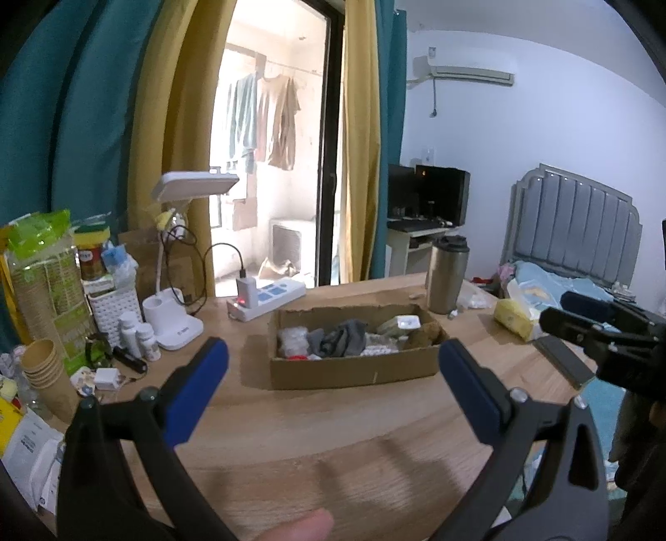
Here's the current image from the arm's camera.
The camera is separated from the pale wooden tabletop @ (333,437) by twenty-six centimetres.
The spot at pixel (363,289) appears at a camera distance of sixty-six centimetres.
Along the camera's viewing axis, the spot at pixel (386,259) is one hundred fifty-one centimetres out.
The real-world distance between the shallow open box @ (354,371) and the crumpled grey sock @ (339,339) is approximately six centimetres.
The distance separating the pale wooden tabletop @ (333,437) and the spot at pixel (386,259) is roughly one hundred thirty-one centimetres.
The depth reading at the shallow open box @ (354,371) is thirty-two centimetres.
